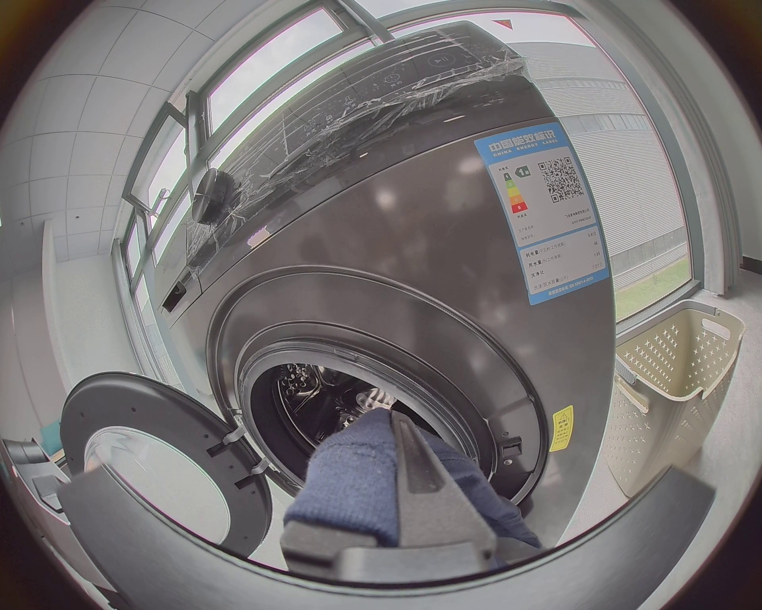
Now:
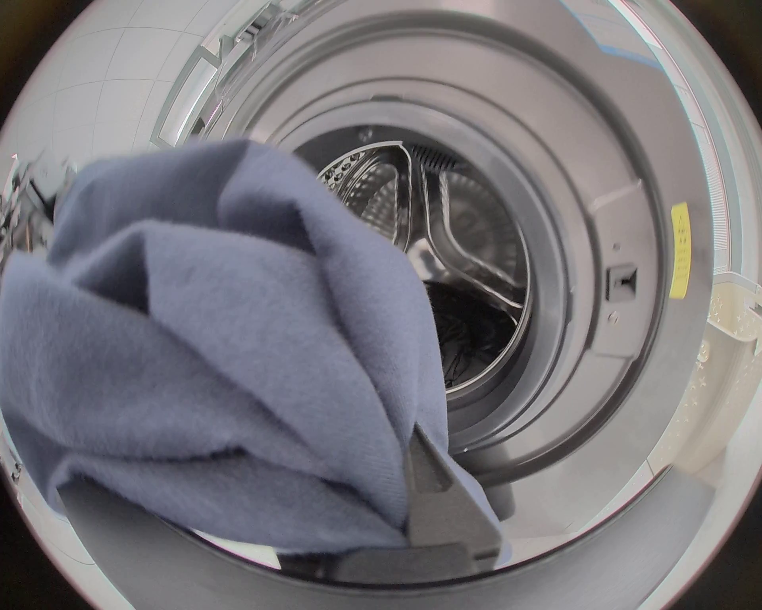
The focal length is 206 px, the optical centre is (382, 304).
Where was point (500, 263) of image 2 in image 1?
hidden
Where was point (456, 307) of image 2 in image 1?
hidden
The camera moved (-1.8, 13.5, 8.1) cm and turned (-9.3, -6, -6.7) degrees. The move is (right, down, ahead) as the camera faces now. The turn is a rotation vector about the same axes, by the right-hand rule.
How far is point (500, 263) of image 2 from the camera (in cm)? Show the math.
In image 1: hidden, so can't triangulate
Estimated depth ≈ 35.7 cm
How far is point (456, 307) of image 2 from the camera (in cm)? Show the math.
In image 1: hidden, so can't triangulate
Estimated depth ≈ 41.5 cm
